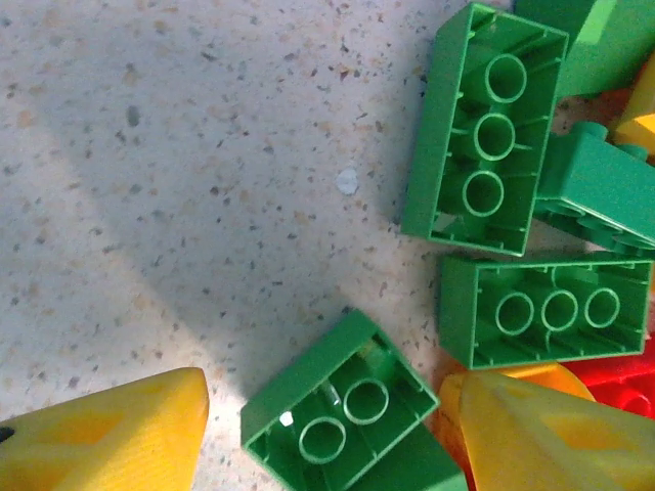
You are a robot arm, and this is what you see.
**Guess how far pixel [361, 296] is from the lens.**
I'd estimate 0.130 m.

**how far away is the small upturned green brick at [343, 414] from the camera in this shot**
The small upturned green brick at [343, 414] sits about 0.117 m away.

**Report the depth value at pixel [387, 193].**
The camera is 0.128 m from pixel [387, 193].

